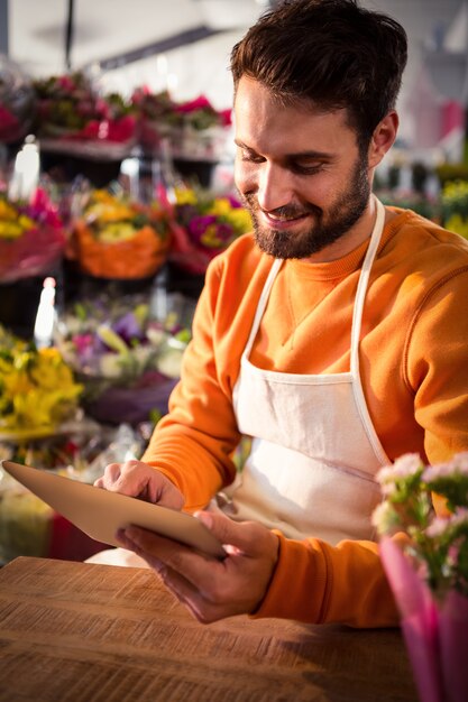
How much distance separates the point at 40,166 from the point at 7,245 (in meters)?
0.82

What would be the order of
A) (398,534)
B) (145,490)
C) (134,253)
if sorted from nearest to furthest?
(398,534) < (145,490) < (134,253)

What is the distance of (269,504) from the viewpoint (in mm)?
1815

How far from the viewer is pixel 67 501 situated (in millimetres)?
1206

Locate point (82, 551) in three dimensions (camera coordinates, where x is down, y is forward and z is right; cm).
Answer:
(58, 266, -44)

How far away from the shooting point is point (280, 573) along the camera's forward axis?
128 centimetres

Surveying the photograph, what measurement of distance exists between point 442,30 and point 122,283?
969cm

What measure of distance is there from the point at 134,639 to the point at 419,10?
1041 cm

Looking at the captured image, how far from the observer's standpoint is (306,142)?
5.13ft

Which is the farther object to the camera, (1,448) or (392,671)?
(1,448)

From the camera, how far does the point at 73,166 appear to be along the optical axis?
3973 mm

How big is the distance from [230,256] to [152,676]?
1026 millimetres

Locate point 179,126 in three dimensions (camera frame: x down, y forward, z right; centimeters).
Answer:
(-98, 402, -24)

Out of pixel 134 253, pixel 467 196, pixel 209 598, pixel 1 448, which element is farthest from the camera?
pixel 467 196

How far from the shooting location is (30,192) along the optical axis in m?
3.33

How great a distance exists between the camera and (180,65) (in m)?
8.33

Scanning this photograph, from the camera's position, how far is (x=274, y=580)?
1274 mm

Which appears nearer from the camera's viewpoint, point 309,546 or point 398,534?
point 398,534

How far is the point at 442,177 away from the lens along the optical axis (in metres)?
8.54

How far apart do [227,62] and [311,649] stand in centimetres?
114

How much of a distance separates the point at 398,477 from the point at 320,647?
0.39 meters

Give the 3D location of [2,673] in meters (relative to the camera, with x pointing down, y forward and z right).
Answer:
(0.40, 1.13, -0.28)
